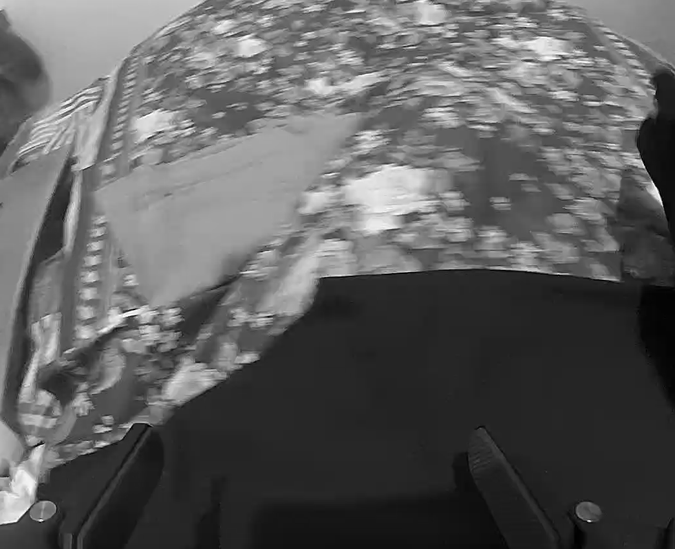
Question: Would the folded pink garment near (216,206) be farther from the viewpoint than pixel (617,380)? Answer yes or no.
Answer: Yes.

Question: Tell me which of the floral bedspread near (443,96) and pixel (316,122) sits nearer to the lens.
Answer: The floral bedspread near (443,96).

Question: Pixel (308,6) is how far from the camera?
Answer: Approximately 49.5 cm.

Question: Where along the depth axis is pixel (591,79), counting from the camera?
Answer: Approximately 36.4 cm.

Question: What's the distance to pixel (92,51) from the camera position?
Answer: Approximately 106.7 cm.

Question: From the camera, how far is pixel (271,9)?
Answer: Approximately 49.8 cm.

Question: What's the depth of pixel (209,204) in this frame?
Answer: Approximately 34.0 cm.

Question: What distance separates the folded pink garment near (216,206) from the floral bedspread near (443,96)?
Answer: Approximately 21.6 cm.

